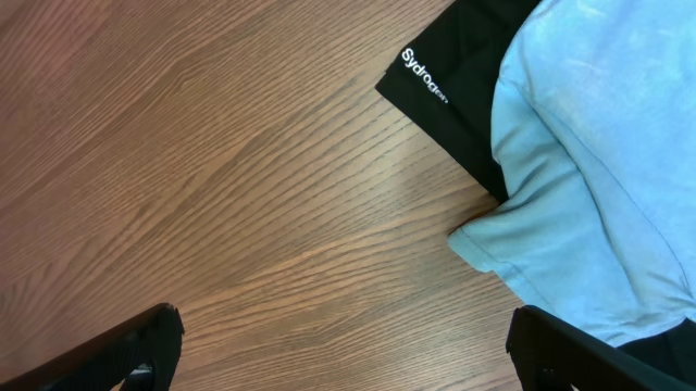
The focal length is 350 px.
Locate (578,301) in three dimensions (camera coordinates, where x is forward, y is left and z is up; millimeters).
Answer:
(274, -183, -85)

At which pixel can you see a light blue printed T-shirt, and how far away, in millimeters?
[598, 163], 235 millimeters

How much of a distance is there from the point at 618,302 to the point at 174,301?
426mm

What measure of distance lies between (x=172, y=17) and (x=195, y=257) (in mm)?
243

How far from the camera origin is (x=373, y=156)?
30.7 cm

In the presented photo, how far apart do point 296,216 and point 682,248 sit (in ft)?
0.969

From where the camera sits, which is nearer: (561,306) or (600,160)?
(600,160)

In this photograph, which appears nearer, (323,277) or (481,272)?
(481,272)

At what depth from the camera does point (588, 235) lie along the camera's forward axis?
0.261 metres

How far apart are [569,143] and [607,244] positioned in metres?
0.088

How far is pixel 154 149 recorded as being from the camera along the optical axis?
36.9cm

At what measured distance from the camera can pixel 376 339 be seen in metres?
0.338

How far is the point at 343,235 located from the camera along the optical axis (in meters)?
0.328

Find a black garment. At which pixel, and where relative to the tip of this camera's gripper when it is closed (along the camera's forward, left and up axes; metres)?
(457, 65), offset (0.167, -0.084, 0.130)

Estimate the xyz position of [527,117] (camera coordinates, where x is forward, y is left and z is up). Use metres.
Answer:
(0.249, -0.130, 0.054)

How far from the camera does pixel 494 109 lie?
25.5 centimetres

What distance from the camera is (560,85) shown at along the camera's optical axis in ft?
0.765

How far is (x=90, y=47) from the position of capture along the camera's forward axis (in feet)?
1.208
